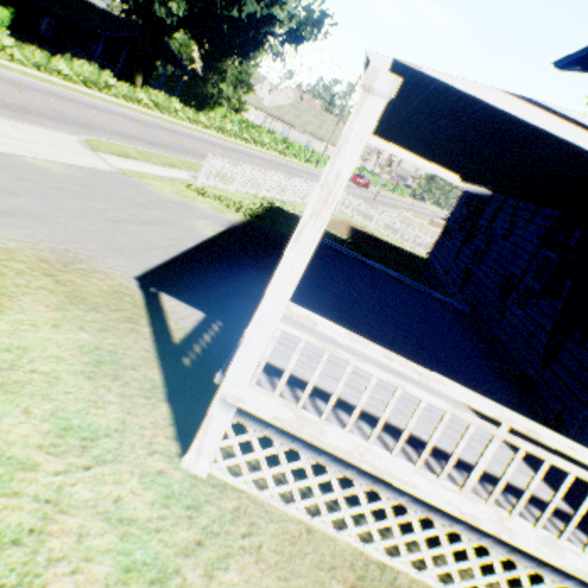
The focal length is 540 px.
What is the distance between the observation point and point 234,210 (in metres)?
18.7

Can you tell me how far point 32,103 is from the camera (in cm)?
2022

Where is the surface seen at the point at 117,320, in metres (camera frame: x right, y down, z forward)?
(-2.54, 0.35, 7.86)

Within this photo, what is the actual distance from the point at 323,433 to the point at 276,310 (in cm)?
132

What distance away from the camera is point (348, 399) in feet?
21.7

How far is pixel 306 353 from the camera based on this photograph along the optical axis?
24.0 feet

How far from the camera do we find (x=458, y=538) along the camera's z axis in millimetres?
6828

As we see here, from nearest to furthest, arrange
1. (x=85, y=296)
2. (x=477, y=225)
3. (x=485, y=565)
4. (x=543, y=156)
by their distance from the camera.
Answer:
(x=543, y=156)
(x=485, y=565)
(x=85, y=296)
(x=477, y=225)

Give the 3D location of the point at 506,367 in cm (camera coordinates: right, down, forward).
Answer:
(451, 151, 1166)

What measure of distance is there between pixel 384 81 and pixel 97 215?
8.76 m

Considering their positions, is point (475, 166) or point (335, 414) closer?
point (335, 414)

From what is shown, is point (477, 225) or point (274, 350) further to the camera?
point (477, 225)

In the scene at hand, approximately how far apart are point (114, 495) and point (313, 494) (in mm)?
2300

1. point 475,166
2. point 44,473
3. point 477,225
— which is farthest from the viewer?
point 477,225

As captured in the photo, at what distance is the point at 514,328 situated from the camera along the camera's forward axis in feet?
40.0

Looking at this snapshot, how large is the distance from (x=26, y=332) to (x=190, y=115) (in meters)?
38.9

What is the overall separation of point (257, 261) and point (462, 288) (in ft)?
23.4

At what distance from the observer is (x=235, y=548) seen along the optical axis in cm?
506

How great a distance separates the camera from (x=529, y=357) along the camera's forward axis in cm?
1091

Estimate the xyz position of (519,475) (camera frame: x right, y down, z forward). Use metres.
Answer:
(2.78, 2.20, 6.88)

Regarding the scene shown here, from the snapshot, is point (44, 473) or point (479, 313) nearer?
point (44, 473)

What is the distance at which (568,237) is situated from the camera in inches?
455

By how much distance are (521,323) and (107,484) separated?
9.68 metres
